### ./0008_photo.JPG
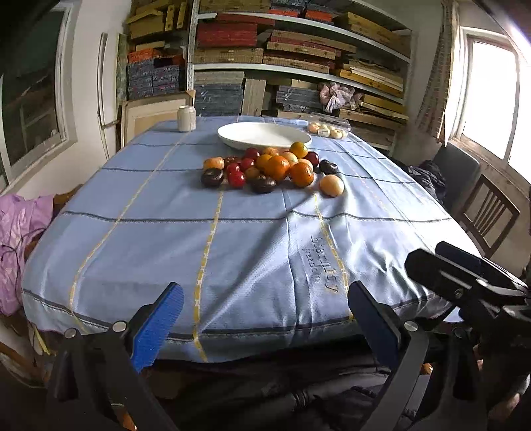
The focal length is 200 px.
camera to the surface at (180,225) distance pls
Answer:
About 25.4 cm
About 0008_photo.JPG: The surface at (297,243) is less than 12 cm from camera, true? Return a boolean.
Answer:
False
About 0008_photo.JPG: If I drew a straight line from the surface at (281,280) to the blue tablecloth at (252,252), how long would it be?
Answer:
About 5.0 cm
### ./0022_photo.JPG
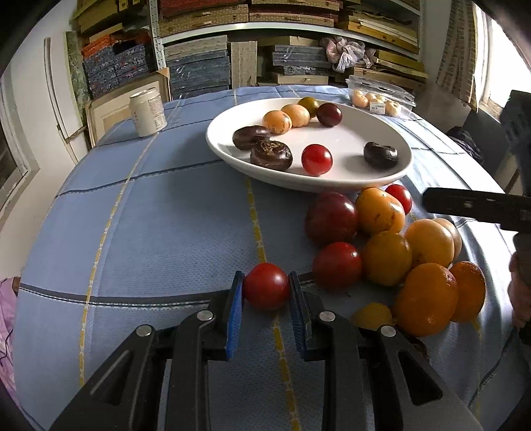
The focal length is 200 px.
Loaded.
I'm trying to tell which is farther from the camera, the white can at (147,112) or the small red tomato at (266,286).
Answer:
The white can
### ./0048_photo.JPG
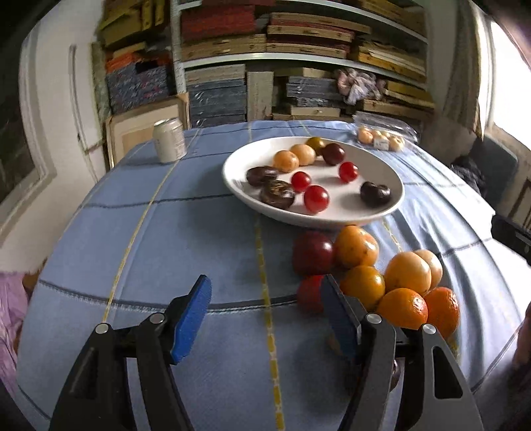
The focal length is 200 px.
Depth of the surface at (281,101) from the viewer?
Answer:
About 125.4 cm
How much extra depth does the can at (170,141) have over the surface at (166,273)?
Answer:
About 16.9 cm
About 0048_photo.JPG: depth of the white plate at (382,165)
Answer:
About 28.4 cm
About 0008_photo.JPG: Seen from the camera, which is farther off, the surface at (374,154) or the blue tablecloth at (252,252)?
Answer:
The surface at (374,154)
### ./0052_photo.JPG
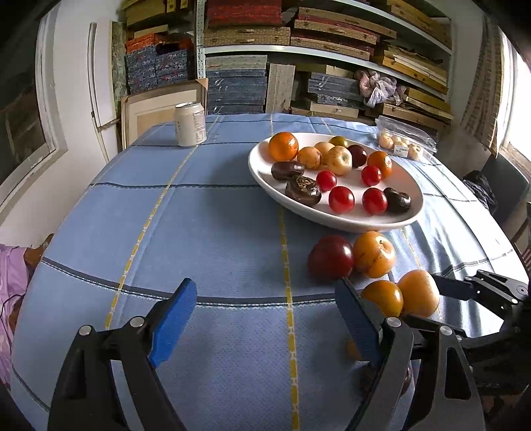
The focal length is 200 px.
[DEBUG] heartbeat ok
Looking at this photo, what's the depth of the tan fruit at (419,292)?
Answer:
About 12.3 cm
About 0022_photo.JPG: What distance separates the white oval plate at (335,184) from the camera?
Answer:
About 14.2 cm
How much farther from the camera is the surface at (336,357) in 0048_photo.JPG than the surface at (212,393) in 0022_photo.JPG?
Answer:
3.6 cm
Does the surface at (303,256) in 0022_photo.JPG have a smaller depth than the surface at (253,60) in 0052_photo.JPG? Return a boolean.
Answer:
True
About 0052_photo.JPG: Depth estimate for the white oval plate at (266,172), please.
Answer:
About 27.1 cm
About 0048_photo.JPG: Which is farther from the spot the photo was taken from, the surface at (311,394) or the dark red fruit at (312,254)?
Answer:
The dark red fruit at (312,254)
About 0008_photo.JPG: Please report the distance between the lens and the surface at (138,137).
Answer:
About 53.9 cm
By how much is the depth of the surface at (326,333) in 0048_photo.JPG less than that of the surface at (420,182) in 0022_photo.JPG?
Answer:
6.9 cm
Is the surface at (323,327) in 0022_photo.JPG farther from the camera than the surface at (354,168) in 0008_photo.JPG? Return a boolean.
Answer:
False
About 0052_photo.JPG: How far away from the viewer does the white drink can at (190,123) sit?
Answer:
About 33.8 cm
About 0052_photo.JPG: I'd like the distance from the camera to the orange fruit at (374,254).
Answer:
About 15.1 cm
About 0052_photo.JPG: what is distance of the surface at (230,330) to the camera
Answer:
About 13.7 cm
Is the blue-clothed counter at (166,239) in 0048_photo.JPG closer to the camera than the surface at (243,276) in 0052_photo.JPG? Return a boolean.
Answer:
False
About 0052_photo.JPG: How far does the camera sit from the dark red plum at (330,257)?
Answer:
About 15.3 cm
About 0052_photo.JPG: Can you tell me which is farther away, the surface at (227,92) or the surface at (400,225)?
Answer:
The surface at (227,92)
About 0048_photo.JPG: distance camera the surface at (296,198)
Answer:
About 25.0 cm
